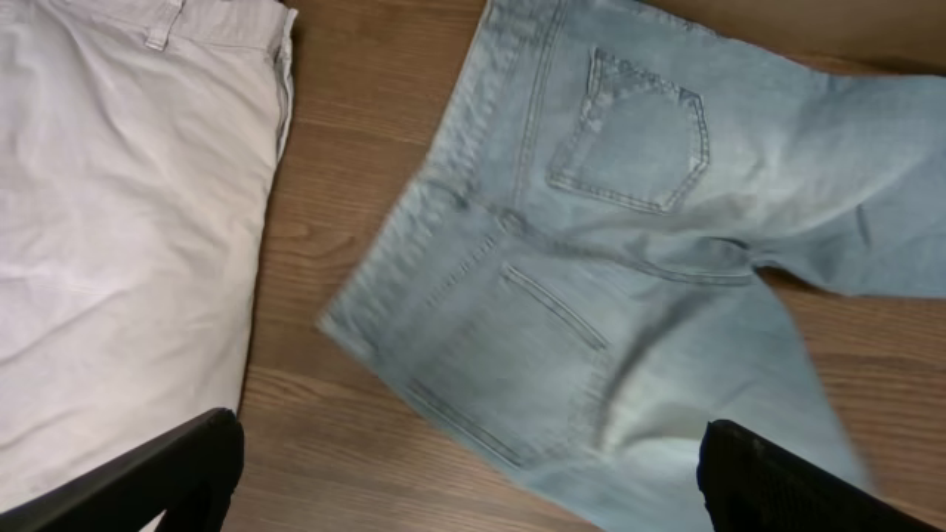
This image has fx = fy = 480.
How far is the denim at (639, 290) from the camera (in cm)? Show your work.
Actual size ≈ 42.6 cm
Edge pixels: (557, 501), (736, 42)
Size in pixels = √((736 - 557)² + (501 - 42)²) = 493 px
Distance = focal length · actual size / size in pixels = 480 · 42.6 / 493 = 41.5 cm
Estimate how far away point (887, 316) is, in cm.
41.9
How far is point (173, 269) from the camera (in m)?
0.361
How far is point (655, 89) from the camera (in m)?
0.420
